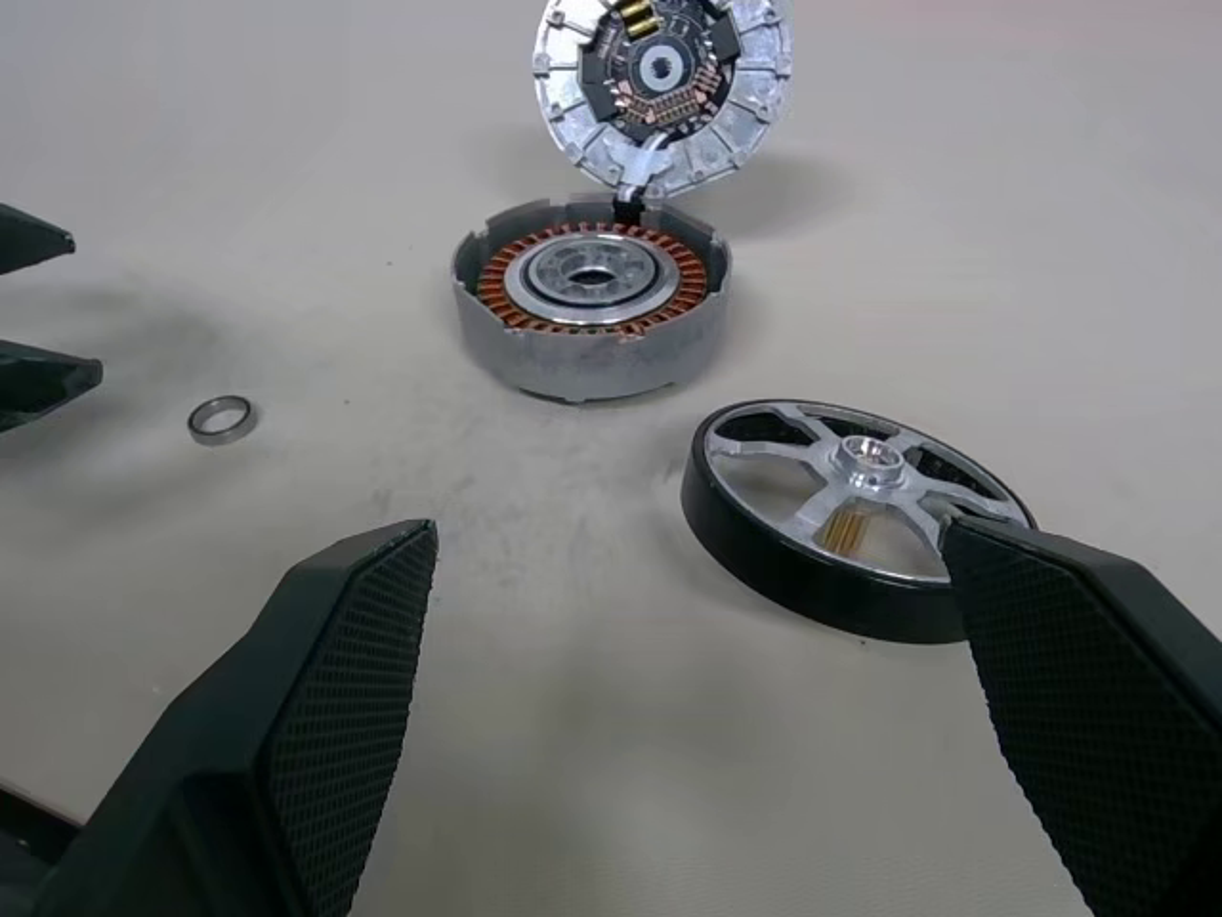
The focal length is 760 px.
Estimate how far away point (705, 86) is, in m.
0.249
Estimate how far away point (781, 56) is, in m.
0.242
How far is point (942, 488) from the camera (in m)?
0.178
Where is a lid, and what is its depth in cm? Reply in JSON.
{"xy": [663, 94], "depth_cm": 25.1}
